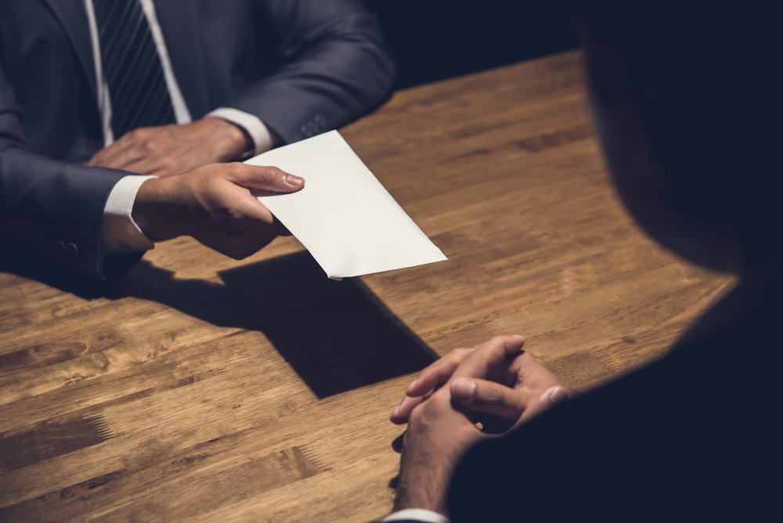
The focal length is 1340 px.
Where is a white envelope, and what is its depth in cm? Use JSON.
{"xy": [344, 211], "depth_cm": 118.0}
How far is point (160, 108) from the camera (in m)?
1.651
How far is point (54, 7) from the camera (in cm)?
152.7
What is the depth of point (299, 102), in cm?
160.2
